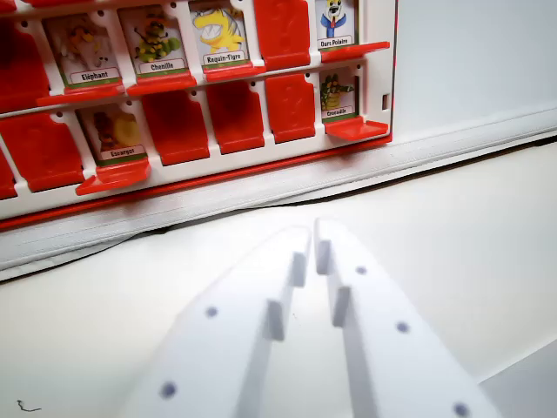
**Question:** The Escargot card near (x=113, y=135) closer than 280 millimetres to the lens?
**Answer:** yep

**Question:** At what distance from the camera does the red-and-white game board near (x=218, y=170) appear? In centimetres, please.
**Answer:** The camera is 17.5 centimetres from the red-and-white game board near (x=218, y=170).

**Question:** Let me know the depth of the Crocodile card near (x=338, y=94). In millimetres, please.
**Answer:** Maybe 184 millimetres.

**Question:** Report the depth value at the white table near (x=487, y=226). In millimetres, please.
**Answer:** It's roughly 208 millimetres from the lens.

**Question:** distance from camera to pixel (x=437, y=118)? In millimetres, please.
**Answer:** Somewhere near 216 millimetres.

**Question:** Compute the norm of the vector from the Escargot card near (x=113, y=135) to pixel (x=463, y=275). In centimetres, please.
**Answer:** It comes to 22.2 centimetres.

